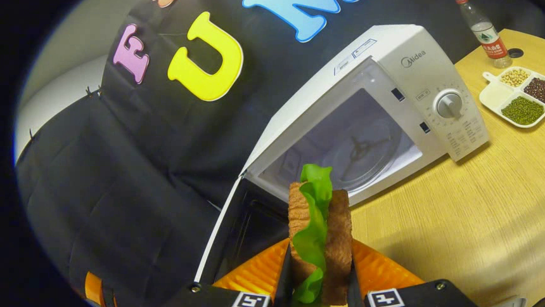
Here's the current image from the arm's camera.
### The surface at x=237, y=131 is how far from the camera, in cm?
74.2 cm

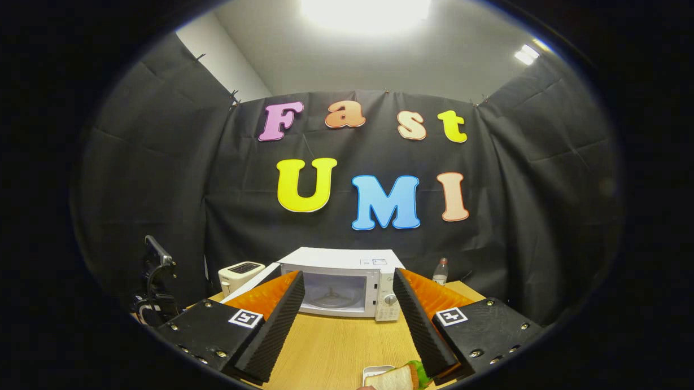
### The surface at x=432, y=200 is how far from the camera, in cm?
85.9 cm

